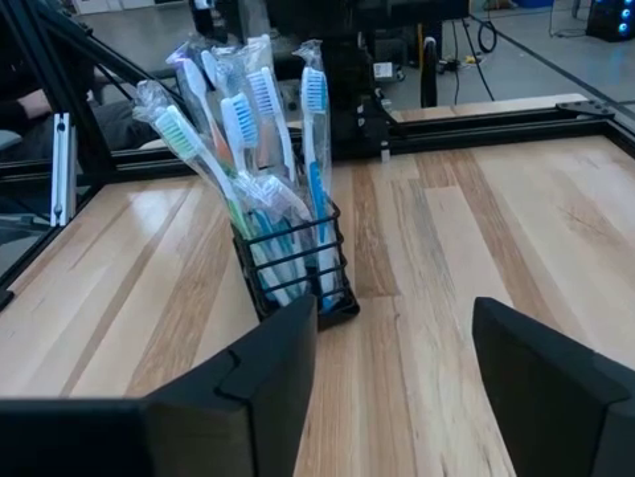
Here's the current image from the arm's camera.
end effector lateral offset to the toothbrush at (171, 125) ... 4.6 inches to the left
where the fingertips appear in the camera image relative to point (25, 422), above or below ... above
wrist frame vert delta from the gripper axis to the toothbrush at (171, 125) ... 1.2 inches up
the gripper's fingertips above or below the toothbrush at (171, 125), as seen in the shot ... below
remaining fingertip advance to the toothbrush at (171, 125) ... 6.3 inches
